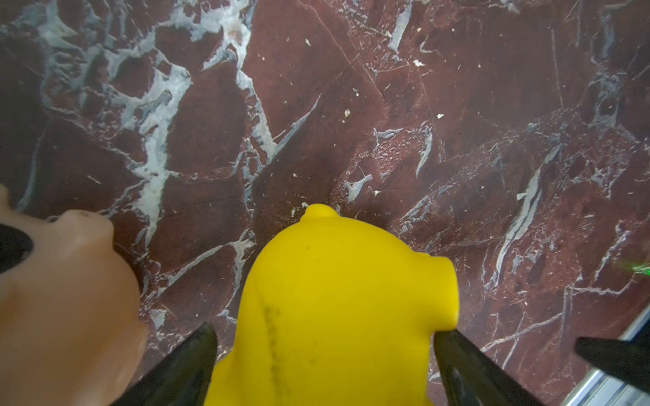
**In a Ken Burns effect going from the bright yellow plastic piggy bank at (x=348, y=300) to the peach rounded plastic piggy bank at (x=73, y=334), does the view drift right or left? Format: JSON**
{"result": "left"}

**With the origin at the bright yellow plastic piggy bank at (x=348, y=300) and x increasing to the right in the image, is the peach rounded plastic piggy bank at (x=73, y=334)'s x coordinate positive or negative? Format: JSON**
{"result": "negative"}

